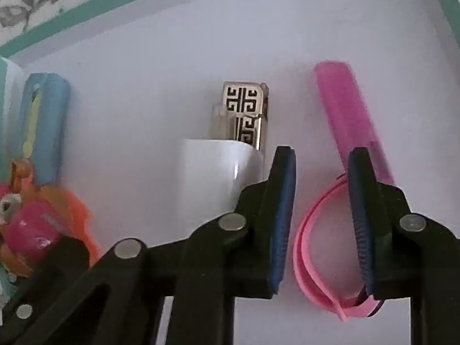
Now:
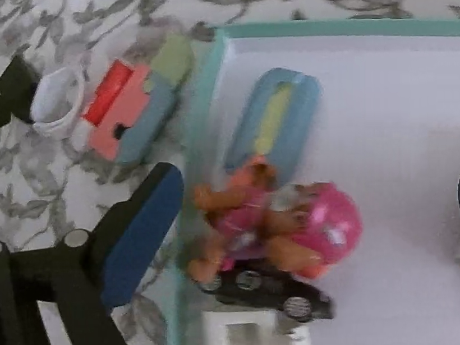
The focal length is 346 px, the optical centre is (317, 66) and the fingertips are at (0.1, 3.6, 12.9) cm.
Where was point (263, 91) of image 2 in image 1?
[25, 99]
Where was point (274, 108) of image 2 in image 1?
[33, 112]
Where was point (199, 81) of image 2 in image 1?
out of view
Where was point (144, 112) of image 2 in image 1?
out of view
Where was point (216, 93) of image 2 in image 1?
[5, 111]
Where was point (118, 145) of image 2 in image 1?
out of view
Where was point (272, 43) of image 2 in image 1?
[37, 50]
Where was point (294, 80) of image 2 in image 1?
[41, 82]
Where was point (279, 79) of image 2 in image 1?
[34, 84]
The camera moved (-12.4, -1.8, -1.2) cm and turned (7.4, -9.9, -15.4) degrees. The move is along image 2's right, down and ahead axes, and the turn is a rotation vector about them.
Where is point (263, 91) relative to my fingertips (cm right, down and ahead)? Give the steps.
In image 1: (25, 99)
Lens distortion: too large to triangulate
Depth ≈ 19.8 cm
Right of the camera = (x - centre x) · depth / focal length = (263 - 317) · 19.8 / 346 = -3.1 cm
Down from the camera = (y - centre y) · depth / focal length = (91 - 66) · 19.8 / 346 = 1.4 cm
Offset = (right, down, depth) - fingertips = (-3.1, 1.4, 19.8) - (0.1, 3.6, 12.9) = (-3.2, -2.2, 6.9) cm
Between the fingers? no
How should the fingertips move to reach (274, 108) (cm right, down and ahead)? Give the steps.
In image 1: (33, 112)
Lens distortion: too large to triangulate
Depth ≈ 19.4 cm
Right of the camera = (x - centre x) · depth / focal length = (274 - 317) · 19.4 / 346 = -2.4 cm
Down from the camera = (y - centre y) · depth / focal length = (108 - 66) · 19.4 / 346 = 2.4 cm
Offset = (right, down, depth) - fingertips = (-2.4, 2.4, 19.4) - (0.1, 3.6, 12.9) = (-2.5, -1.2, 6.5) cm
Between the fingers? no
